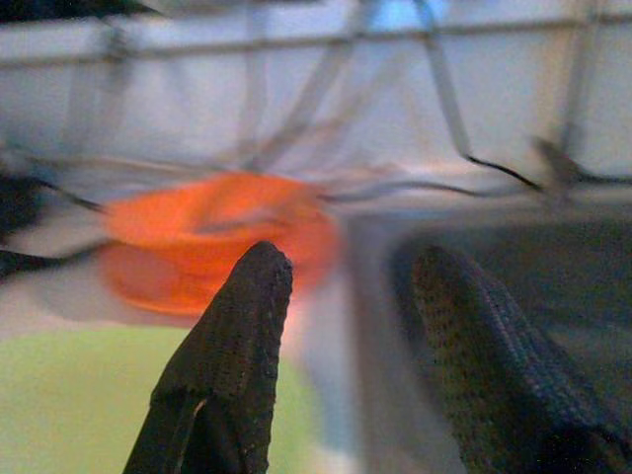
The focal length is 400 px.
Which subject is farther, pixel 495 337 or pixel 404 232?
pixel 404 232

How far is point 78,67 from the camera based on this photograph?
0.47 metres

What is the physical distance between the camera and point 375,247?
1.329ft

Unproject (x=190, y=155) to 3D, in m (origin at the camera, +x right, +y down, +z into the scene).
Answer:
(-0.175, -0.111, 0.520)

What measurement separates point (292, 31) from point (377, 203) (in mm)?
222

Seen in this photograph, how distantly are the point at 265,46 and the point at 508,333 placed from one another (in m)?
0.47

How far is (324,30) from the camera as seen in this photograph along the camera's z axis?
1.455ft

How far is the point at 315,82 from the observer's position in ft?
1.56

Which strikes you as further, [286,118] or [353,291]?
[286,118]

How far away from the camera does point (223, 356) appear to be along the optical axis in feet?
0.21

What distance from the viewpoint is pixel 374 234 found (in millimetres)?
430

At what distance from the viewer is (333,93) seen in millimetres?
484

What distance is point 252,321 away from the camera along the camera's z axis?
0.07 metres

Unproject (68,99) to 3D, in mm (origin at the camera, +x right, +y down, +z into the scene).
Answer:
(-319, -177, 490)

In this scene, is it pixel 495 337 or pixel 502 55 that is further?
pixel 502 55

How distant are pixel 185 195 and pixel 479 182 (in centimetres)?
36.7

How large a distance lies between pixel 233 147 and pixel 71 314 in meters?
0.29

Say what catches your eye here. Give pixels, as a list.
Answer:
- orange bowl [212,222]
